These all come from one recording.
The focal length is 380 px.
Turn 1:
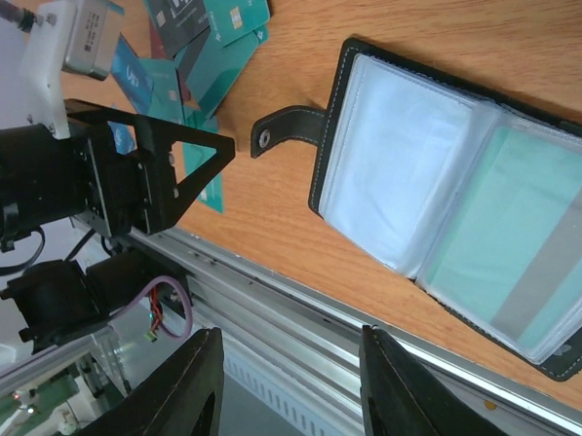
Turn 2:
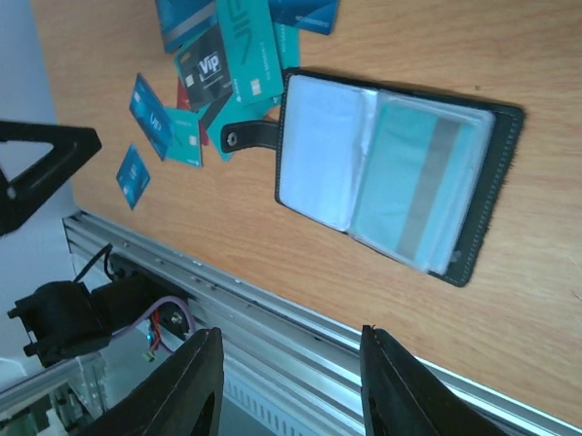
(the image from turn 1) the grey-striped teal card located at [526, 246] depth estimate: 153 mm
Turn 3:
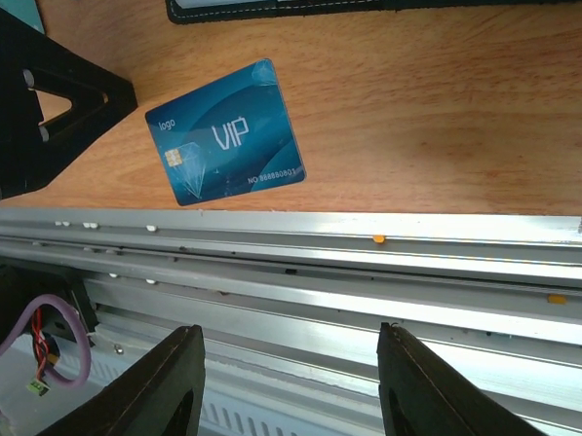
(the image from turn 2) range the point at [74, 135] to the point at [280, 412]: 317 mm
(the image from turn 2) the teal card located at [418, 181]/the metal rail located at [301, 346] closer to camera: the teal card
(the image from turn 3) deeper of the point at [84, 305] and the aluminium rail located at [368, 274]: the point at [84, 305]
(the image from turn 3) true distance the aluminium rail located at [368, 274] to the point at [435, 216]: 52 mm
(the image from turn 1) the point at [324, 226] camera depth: 247 mm
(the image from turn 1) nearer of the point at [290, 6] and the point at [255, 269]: the point at [290, 6]
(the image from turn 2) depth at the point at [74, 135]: 242 mm
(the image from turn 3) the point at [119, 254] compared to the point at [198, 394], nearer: the point at [198, 394]
